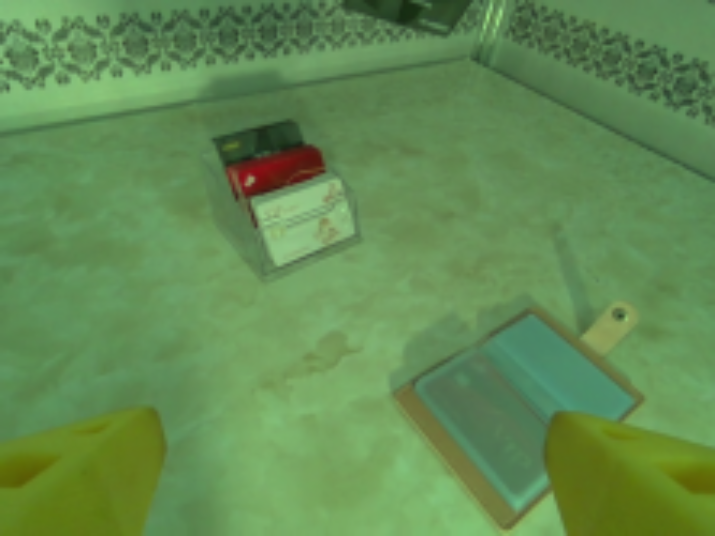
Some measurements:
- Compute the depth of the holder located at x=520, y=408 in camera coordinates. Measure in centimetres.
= 29.8
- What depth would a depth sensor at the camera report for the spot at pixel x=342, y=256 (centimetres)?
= 40.4
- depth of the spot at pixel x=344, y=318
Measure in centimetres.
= 35.3
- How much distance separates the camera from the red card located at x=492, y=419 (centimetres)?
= 29.1
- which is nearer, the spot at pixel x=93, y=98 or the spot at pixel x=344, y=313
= spot at pixel x=344, y=313
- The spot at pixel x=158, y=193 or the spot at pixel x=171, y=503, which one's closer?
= spot at pixel x=171, y=503
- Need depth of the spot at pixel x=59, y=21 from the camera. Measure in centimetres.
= 47.7
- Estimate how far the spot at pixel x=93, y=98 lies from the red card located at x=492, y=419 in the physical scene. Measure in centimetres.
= 57.4
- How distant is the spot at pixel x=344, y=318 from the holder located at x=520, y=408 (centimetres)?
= 14.3
